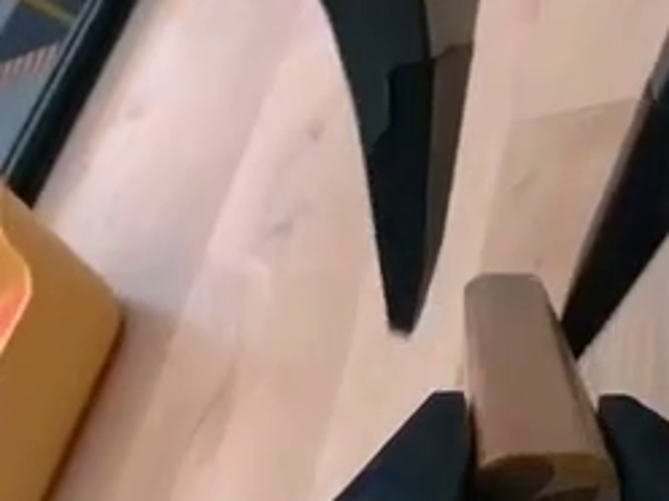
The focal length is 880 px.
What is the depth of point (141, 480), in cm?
32.3
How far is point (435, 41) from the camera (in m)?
0.13
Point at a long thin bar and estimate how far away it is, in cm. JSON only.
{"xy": [530, 451], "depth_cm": 8.7}
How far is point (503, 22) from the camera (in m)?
0.35
